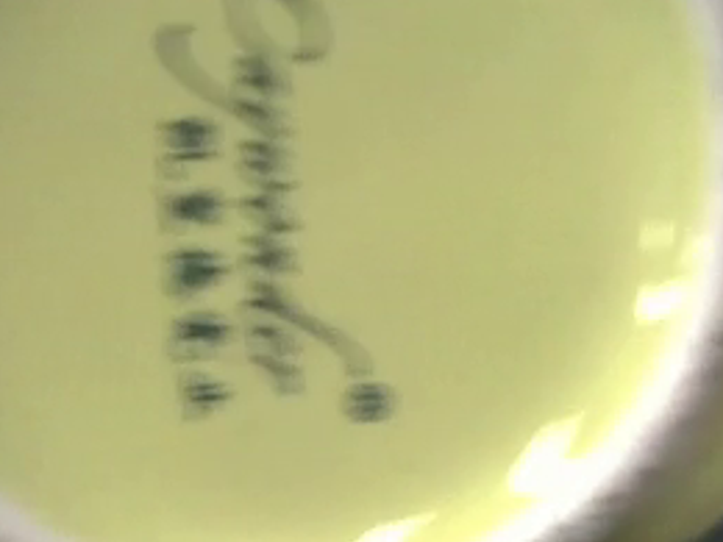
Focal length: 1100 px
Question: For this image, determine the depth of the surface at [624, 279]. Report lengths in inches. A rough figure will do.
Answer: 2 inches

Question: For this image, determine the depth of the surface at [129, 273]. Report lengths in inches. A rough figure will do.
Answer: 2 inches

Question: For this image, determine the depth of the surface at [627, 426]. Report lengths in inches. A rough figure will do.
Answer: 2 inches

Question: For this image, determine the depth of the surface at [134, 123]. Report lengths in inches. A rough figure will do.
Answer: 2 inches

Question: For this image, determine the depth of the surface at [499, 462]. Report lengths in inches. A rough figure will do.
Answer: 2 inches

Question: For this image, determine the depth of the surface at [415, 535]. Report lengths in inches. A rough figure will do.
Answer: 2 inches

